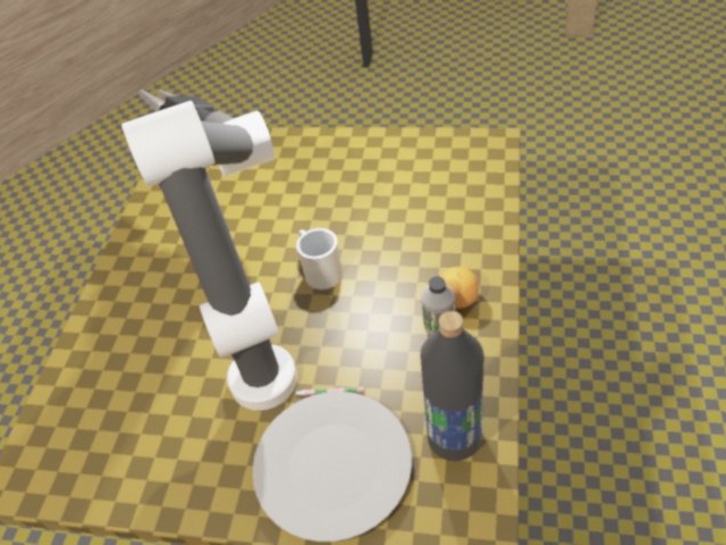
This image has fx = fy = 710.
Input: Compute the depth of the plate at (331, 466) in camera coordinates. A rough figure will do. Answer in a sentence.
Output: Seen from the camera, the plate at (331, 466) lies at a depth of 113 cm.
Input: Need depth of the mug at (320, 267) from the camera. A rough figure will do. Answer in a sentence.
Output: The mug at (320, 267) appears at a camera distance of 133 cm.
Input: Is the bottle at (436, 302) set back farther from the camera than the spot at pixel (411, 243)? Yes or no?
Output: No
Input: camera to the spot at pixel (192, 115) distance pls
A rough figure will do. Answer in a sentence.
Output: In this image, the depth of the spot at pixel (192, 115) is roughly 95 cm.
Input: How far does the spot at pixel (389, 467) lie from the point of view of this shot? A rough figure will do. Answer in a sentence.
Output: The range from the camera to the spot at pixel (389, 467) is 111 cm.
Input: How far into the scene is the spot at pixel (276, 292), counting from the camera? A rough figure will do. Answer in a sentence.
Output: The spot at pixel (276, 292) is at a depth of 139 cm.
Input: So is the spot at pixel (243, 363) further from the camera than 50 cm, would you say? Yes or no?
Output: Yes
